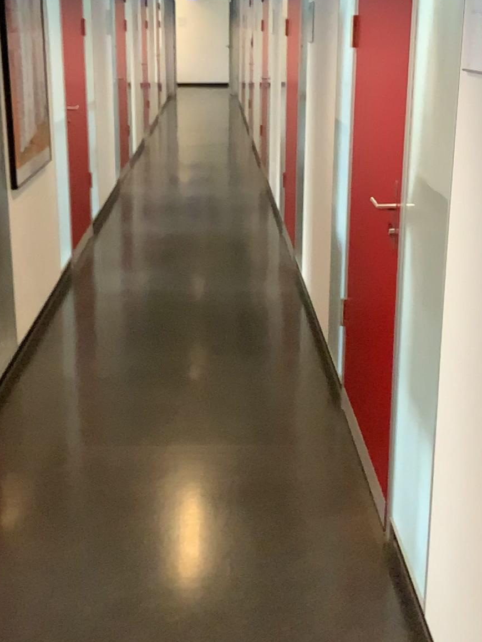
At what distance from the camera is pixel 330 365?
12.9 feet

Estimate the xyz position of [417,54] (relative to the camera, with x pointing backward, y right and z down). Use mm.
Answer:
(-2322, 469, -706)

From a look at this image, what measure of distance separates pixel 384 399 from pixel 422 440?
2.49ft

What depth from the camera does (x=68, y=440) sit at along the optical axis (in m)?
3.54

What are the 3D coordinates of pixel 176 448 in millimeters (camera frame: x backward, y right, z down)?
(-3478, -249, 491)

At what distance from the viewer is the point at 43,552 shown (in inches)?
110

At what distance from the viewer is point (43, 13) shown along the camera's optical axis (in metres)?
4.70

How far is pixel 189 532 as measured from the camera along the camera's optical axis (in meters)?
2.93

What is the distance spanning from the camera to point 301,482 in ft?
10.6

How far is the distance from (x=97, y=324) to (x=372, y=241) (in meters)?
2.04

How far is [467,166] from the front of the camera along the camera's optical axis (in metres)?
1.91

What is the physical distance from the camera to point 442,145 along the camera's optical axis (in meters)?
2.21

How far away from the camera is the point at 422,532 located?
2.42 meters

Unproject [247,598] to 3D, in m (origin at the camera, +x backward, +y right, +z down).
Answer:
(-2.61, 0.02, 0.79)
